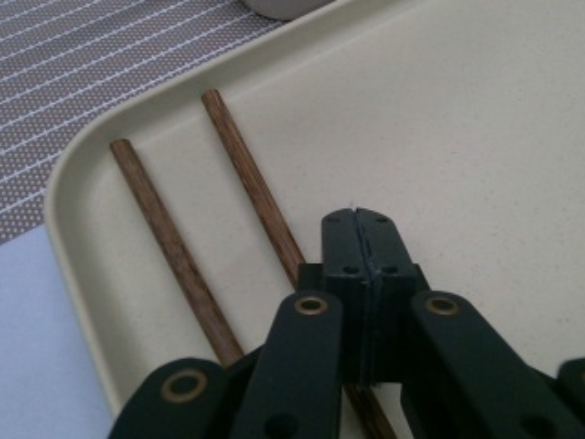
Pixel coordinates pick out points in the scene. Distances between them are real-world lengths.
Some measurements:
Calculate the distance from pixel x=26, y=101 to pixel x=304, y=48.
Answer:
10.9cm
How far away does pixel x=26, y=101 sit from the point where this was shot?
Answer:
15.7cm
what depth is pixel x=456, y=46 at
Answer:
14.7cm
